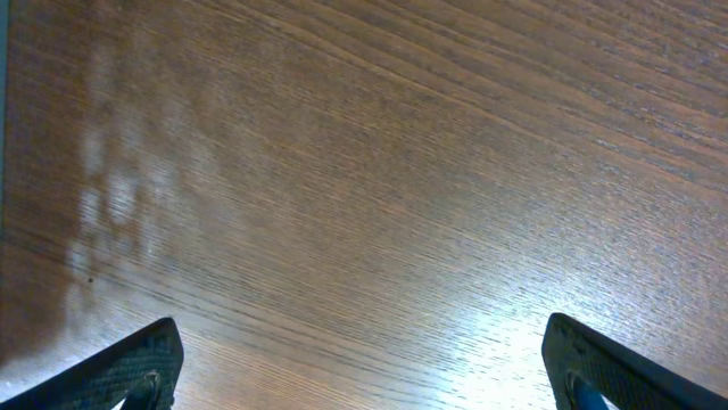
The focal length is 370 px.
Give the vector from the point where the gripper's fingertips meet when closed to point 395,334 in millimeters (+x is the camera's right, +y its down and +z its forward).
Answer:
(17, 37, 108)

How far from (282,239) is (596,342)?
0.485 feet

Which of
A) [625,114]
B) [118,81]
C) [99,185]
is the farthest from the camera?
[99,185]

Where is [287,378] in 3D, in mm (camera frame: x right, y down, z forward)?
(-48, 106, 226)

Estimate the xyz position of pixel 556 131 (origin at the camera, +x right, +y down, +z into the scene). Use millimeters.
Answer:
(81, -32, 156)

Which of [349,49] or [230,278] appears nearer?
[349,49]

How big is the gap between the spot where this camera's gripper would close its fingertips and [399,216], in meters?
0.09

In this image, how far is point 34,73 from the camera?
181mm

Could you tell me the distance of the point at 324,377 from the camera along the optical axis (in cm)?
22.1

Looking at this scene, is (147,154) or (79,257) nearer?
(147,154)

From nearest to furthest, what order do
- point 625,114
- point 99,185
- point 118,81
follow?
point 625,114
point 118,81
point 99,185

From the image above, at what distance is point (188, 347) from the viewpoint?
22.9 centimetres

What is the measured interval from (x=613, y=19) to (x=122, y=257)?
0.27 metres

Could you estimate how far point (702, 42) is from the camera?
139mm

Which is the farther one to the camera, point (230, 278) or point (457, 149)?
point (230, 278)

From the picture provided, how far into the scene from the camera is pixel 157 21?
164 mm

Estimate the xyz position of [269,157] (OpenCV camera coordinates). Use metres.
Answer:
(-0.047, -0.023, 0.179)

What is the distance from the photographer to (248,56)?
0.537 feet

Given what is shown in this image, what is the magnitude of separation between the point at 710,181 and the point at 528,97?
0.09 metres

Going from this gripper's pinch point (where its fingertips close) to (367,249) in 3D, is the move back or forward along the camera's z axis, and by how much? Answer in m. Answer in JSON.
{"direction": "forward", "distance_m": 0.093}

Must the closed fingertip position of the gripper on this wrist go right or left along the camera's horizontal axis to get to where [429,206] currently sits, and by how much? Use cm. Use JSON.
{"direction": "right", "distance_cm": 3.1}

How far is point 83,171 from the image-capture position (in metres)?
0.20

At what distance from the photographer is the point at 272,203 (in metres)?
0.19

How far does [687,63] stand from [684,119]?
0.85 inches

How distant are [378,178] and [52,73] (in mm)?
168

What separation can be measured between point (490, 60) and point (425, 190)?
61 millimetres

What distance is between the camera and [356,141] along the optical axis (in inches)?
6.69
